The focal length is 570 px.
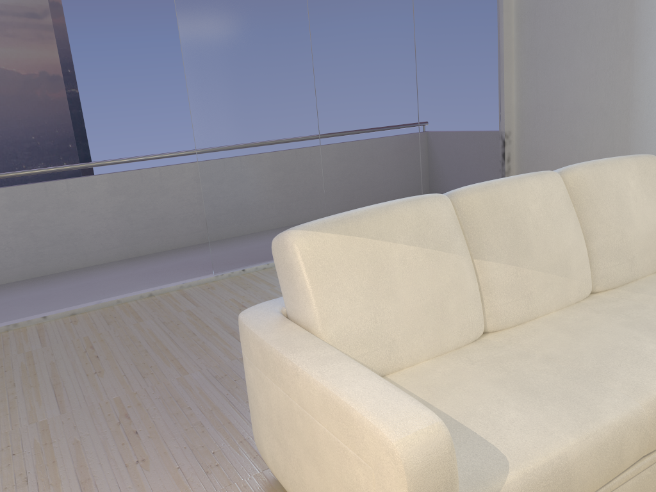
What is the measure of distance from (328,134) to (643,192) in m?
2.56

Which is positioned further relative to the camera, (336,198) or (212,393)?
(336,198)

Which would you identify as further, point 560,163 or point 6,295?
point 560,163

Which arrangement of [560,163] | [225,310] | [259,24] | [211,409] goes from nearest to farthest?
[211,409] → [225,310] → [259,24] → [560,163]

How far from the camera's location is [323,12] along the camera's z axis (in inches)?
168

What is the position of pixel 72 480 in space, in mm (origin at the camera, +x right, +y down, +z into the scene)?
(-881, 810, 1961)

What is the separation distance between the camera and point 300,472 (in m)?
1.50

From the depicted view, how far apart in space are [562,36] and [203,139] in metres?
3.17

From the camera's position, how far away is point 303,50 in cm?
424

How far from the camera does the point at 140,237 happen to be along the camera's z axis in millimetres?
4933

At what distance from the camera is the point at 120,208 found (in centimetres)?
481

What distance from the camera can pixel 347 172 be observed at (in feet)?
15.1

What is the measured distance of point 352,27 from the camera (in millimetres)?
4416

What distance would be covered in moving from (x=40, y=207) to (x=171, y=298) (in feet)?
5.04

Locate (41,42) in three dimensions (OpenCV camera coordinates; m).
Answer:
(-4.69, -3.33, 9.29)

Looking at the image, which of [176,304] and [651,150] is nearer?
[176,304]

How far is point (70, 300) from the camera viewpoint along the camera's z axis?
3884 mm

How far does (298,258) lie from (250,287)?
234 cm

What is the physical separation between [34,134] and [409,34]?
23.0 feet

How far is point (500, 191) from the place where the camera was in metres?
2.01

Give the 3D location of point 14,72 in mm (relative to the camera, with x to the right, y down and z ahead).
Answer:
(-4862, -2687, 8809)

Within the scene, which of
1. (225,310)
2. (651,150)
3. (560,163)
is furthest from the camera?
(560,163)

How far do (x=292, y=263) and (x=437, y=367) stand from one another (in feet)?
1.76
